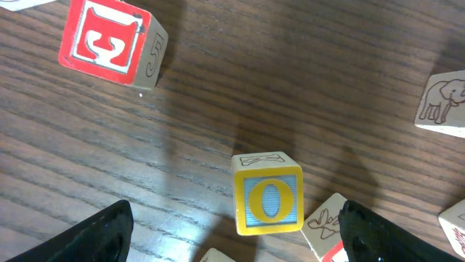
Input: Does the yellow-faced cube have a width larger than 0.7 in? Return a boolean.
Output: true
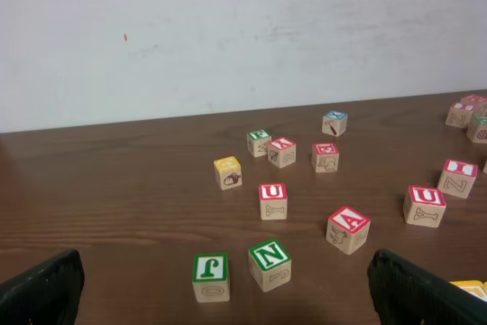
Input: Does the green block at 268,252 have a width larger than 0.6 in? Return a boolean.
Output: true
